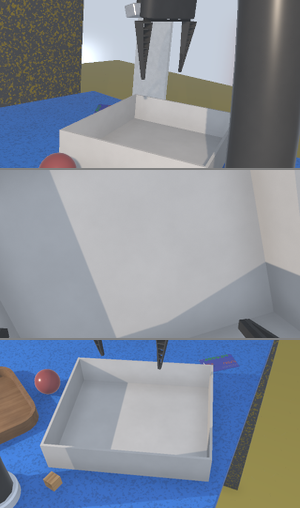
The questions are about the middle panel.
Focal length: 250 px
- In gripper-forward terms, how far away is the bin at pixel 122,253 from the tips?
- That'd be 6.0 in.
